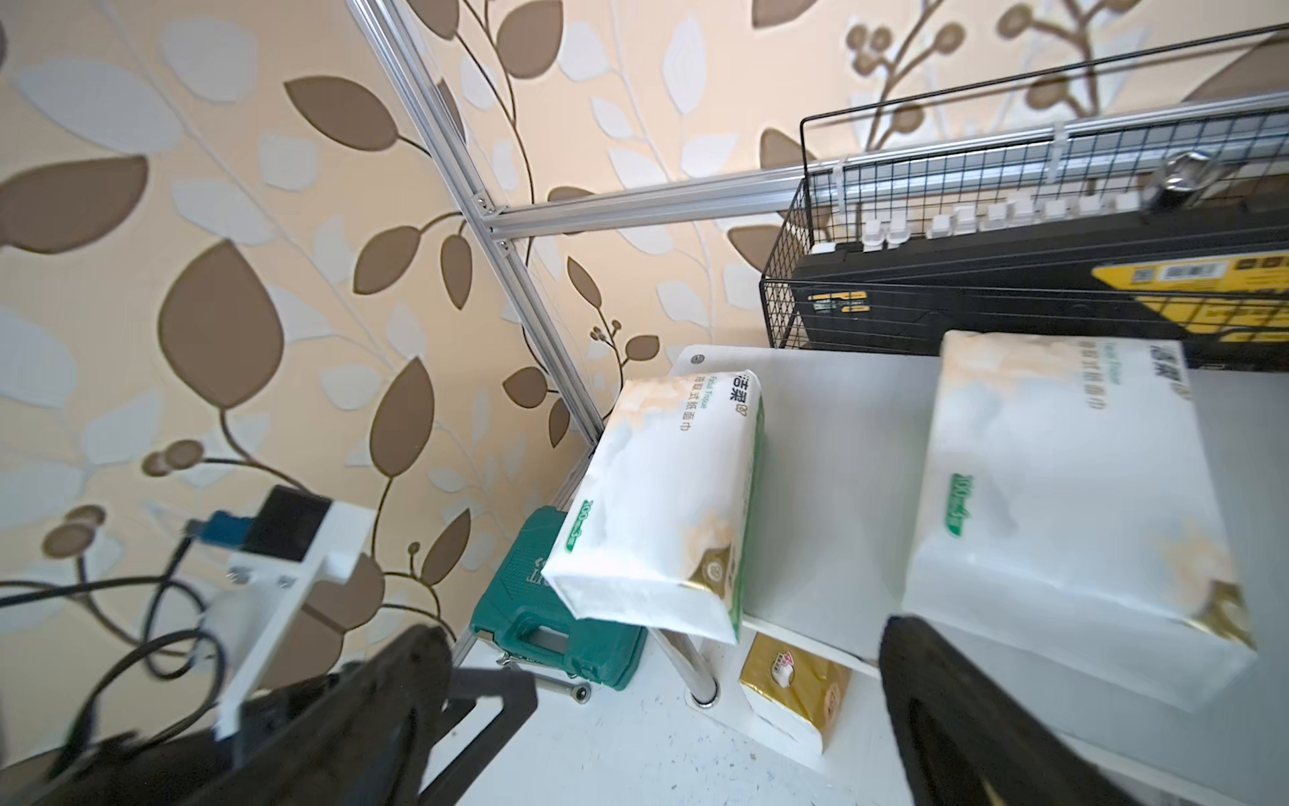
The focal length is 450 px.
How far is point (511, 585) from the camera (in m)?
0.650
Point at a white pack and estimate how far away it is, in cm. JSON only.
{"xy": [646, 552], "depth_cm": 19.7}
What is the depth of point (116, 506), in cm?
40.2
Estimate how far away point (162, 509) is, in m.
0.428
